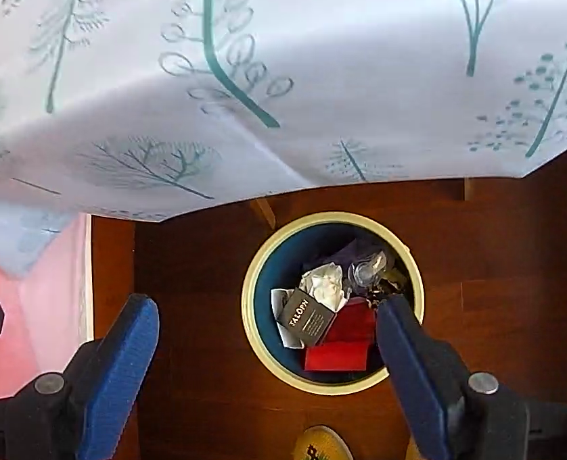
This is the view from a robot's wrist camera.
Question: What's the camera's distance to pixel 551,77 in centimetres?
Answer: approximately 12.7 cm

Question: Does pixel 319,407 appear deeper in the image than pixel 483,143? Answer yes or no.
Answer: yes

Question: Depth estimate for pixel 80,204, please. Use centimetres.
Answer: approximately 25.1 cm

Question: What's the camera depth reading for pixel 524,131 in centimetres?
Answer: approximately 17.0 cm

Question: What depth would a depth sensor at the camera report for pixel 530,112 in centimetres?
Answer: approximately 15.3 cm

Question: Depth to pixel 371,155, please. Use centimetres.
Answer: approximately 19.5 cm

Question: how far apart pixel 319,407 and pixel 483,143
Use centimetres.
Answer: approximately 71.4 cm

